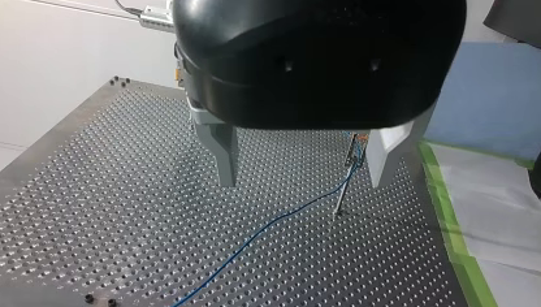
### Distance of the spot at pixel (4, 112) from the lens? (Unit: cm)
171.6

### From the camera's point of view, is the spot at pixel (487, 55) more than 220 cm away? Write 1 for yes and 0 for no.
0

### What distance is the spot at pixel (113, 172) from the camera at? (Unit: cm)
72.8

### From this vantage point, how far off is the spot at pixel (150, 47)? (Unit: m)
1.501

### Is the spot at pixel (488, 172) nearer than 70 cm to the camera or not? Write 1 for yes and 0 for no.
0

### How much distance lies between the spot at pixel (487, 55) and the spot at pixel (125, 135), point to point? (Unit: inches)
47.4

